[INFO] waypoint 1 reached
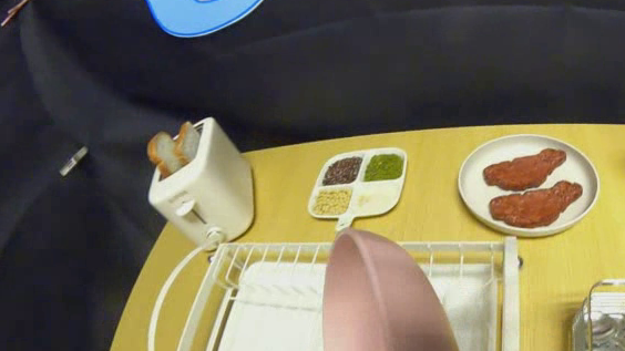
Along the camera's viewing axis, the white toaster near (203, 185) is 53.4 centimetres out.
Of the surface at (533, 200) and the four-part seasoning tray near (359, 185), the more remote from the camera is the four-part seasoning tray near (359, 185).
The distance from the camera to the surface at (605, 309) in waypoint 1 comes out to 23.4 centimetres.
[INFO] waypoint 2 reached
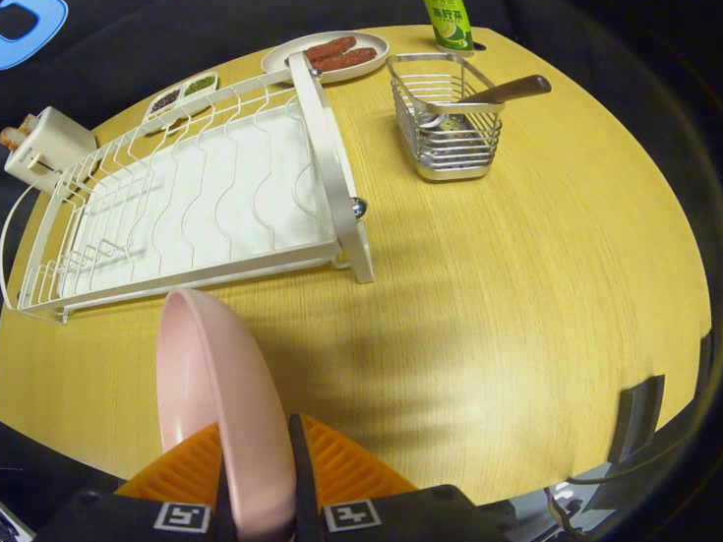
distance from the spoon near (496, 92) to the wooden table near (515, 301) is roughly 16.9 centimetres
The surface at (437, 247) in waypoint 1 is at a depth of 36.2 centimetres.
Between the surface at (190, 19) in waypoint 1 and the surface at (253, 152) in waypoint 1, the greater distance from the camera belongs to the surface at (253, 152) in waypoint 1.
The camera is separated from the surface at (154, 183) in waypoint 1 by 57.7 centimetres.
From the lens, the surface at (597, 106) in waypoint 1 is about 53.2 centimetres away.
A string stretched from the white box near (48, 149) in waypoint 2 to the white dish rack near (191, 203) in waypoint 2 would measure 33.4 centimetres.
